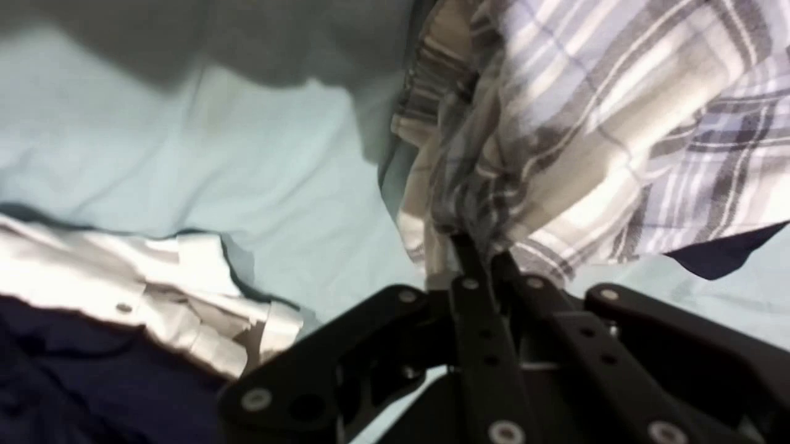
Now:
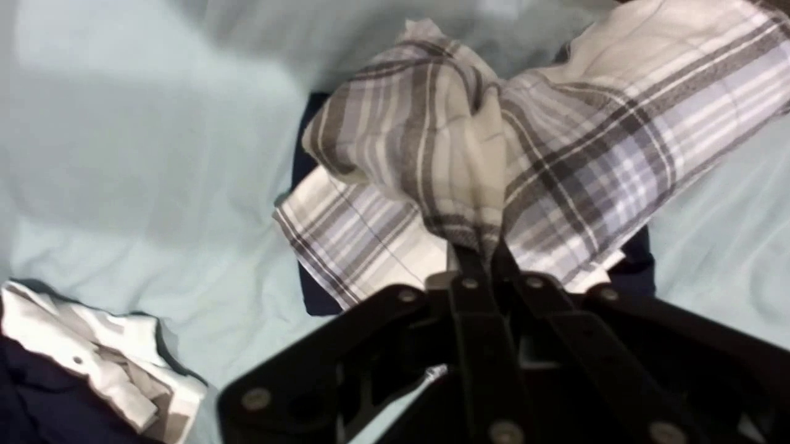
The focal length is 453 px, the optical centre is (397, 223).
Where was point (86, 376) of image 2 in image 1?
[141, 327]
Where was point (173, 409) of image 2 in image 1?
[264, 346]
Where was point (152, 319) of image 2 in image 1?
[213, 237]
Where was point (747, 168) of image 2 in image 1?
out of view
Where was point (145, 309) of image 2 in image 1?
[200, 224]
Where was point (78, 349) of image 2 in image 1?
[121, 294]
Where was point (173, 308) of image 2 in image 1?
[246, 217]
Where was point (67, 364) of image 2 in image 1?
[108, 315]
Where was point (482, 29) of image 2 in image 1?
out of view
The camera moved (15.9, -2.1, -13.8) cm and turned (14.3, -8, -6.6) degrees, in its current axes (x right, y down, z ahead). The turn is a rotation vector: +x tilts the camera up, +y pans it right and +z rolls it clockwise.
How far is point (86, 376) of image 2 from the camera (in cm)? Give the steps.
In image 1: (141, 327)
Lens distortion: small
Without the rotation = (141, 327) rotated by (-14.3, 8, 6.6) degrees = (185, 415)
Parallax in x = 185 − 86 = 99 px
Pixels from centre = 185 − 397 = -212 px
Depth = (focal length × move right − pixels from centre × move ahead) ÷ parallax = (453 × 15.9 − (-212) × (-13.8)) ÷ 99 = (7202.7 − 2925.6) ÷ 99 = 4277.1 ÷ 99 = 43.2 cm
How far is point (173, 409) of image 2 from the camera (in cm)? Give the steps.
In image 1: (264, 346)
Lens distortion: small
Without the rotation = (264, 346) rotated by (-14.3, 8, 6.6) degrees = (300, 458)
Parallax in x = 300 − 173 = 127 px
Pixels from centre = 300 − 397 = -97 px
Depth = (focal length × move right − pixels from centre × move ahead) ÷ parallax = (453 × 15.9 − (-97) × (-13.8)) ÷ 127 = (7202.7 − 1338.6) ÷ 127 = 5864.1 ÷ 127 = 46.2 cm
